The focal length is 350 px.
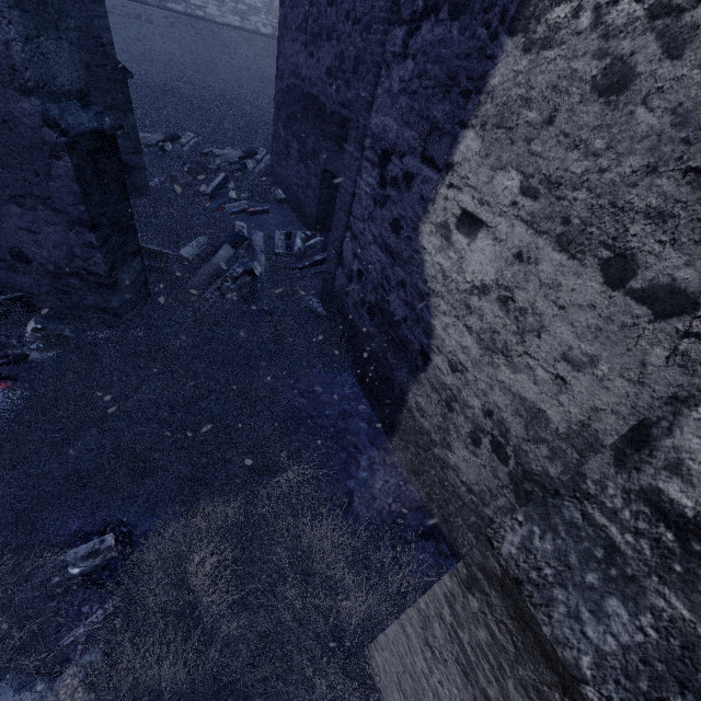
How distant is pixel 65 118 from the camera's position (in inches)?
110

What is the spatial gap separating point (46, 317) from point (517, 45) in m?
5.05

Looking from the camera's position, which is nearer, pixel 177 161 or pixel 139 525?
pixel 139 525

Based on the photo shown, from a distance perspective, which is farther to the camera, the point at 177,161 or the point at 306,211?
the point at 177,161

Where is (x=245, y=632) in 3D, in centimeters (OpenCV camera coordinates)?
(-61, 165, 205)

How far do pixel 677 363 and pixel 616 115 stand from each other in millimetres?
1170

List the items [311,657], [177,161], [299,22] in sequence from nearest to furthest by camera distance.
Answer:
[311,657] → [299,22] → [177,161]

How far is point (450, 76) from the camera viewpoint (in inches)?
99.4

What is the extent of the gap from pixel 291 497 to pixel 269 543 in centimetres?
39

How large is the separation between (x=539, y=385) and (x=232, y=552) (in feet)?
7.57

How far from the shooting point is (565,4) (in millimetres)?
1779

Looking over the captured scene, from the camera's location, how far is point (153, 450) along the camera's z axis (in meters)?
2.91

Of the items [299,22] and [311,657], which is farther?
[299,22]

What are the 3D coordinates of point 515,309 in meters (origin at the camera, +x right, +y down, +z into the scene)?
(1.05, -0.26, 2.24)

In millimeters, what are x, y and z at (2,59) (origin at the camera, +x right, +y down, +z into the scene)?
(-2477, -2071, 2496)

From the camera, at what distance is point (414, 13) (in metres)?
2.80

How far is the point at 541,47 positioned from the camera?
1913 millimetres

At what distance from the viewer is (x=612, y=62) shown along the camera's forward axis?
63.9 inches

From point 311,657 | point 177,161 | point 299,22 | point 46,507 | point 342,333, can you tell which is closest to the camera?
point 311,657

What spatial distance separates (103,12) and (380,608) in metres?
7.68

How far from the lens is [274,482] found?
10.3 feet

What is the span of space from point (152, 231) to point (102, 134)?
2.74 m

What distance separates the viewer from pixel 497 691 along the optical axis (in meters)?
1.08
